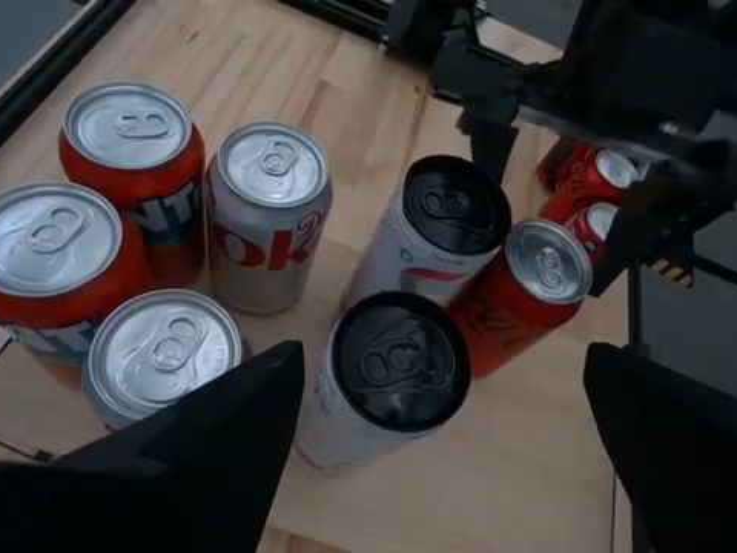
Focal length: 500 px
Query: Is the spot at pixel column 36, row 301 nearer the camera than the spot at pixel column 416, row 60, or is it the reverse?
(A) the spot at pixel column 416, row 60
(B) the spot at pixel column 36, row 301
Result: B
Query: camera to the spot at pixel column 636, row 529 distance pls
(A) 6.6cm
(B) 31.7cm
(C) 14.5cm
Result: B
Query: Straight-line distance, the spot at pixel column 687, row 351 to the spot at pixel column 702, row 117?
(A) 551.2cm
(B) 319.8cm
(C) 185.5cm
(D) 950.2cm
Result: C
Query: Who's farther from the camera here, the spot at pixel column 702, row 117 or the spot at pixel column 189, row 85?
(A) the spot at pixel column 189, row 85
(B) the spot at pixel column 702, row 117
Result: A
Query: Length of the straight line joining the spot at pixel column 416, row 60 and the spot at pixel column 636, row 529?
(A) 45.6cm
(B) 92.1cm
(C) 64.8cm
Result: C
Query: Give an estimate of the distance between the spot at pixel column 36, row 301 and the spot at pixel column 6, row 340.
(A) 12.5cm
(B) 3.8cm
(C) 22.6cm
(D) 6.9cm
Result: A
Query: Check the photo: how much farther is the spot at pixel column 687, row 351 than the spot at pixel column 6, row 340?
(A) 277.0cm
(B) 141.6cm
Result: B
